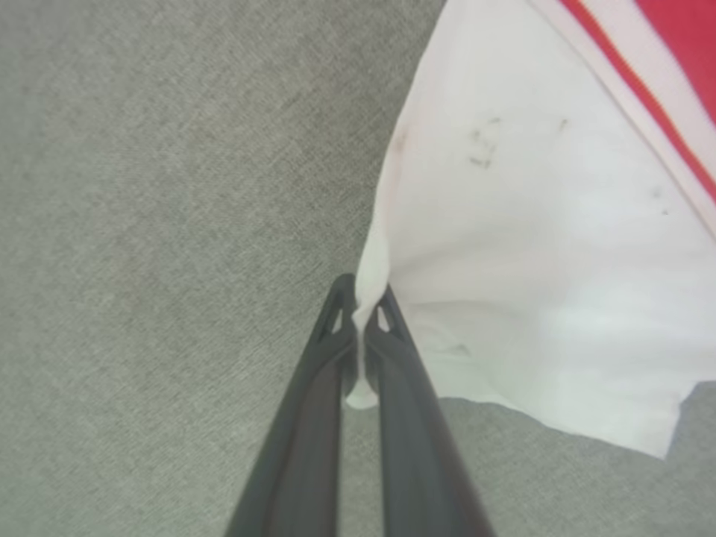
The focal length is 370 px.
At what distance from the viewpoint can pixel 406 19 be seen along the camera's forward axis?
0.341ft

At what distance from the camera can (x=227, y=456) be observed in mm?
150

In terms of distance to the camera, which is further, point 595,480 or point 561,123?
point 595,480

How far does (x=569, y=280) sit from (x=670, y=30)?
75mm

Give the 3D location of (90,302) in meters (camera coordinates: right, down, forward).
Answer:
(-0.106, 0.013, 0.149)

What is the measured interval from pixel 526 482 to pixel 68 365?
0.189m

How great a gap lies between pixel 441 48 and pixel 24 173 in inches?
6.50

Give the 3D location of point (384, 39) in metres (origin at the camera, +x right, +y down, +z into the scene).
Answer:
(0.008, -0.069, 0.106)

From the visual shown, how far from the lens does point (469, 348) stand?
121 millimetres

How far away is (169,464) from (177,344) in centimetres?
5.6

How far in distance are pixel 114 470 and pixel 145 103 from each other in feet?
0.508

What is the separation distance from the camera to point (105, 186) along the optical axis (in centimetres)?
13.7

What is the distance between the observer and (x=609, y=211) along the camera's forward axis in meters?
0.102

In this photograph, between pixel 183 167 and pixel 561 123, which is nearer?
pixel 561 123

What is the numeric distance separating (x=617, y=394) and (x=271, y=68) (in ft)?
0.512

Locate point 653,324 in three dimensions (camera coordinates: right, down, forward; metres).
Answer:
(0.092, 0.018, 0.106)

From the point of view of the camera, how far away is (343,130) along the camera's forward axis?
114 mm

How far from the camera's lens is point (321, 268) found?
125 mm

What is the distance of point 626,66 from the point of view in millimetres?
94

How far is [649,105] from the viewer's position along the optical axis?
0.095 meters

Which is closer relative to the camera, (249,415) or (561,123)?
(561,123)
